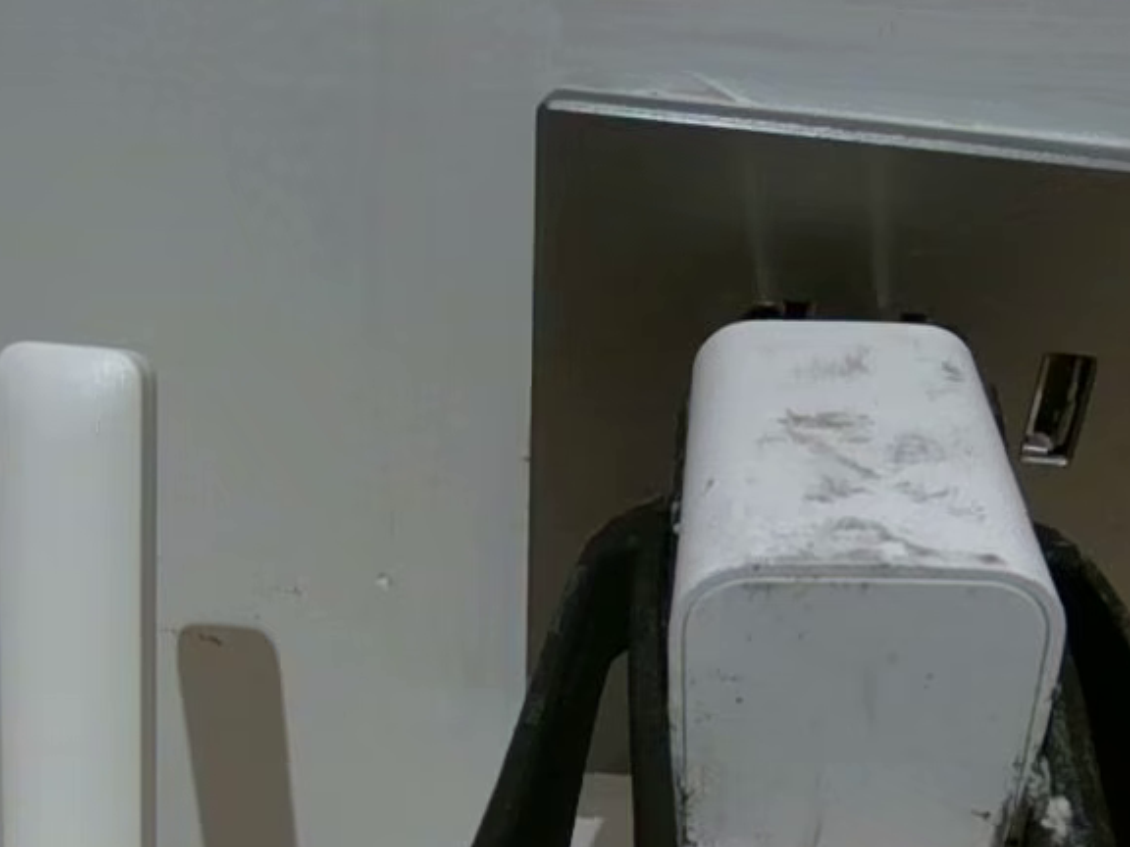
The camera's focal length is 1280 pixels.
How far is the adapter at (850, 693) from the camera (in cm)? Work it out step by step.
Physical span: about 3.0 cm
Edge pixels: (669, 693), (1054, 693)
Apparent span = 1054 - 669 = 385 px
Depth = focal length * physical span / apparent span = 1280 * 3.0 / 385 = 10.0 cm
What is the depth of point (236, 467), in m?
0.163
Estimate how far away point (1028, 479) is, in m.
0.153
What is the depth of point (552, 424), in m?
0.149
